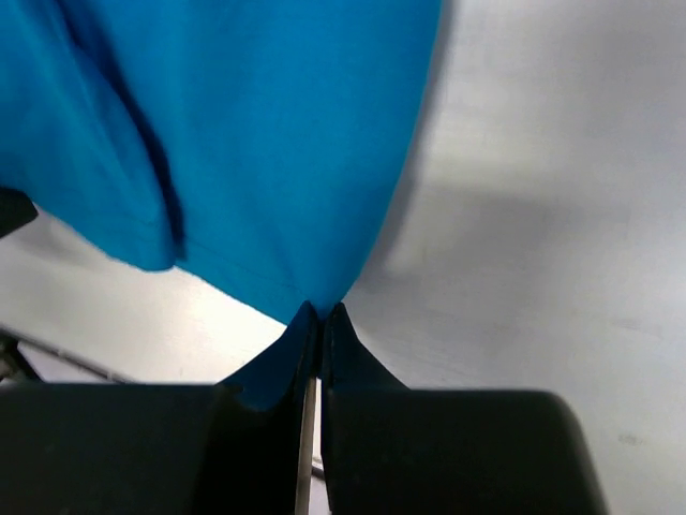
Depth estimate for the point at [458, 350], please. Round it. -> 15cm, roughly.
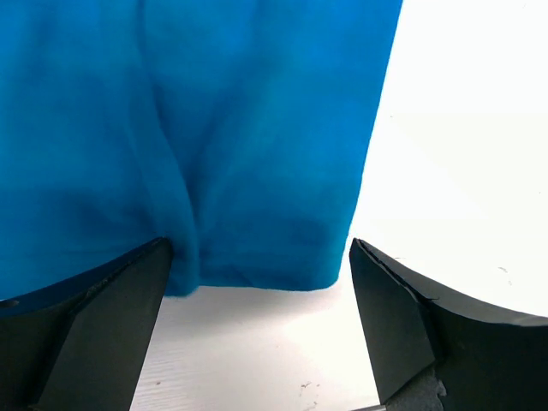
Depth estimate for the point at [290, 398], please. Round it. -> 26cm, roughly.
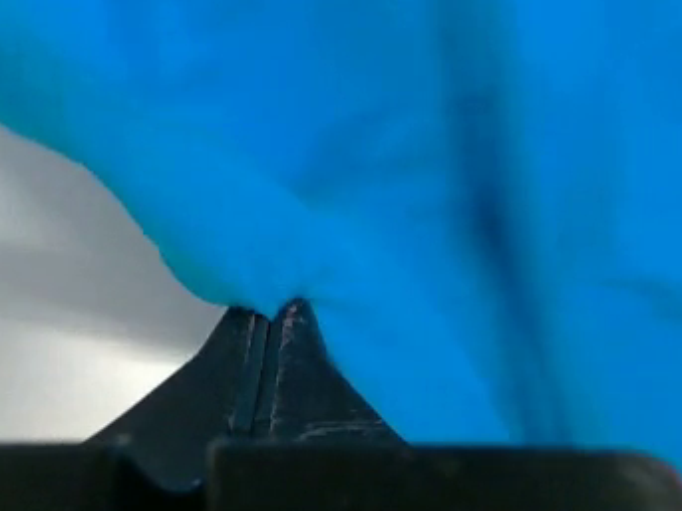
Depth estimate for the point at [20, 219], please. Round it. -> 23cm, roughly.
